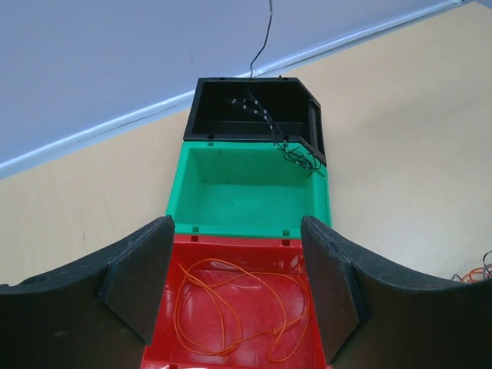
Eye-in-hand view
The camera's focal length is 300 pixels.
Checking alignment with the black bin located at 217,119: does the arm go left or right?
left
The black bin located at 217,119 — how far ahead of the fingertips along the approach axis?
about 30.5 cm
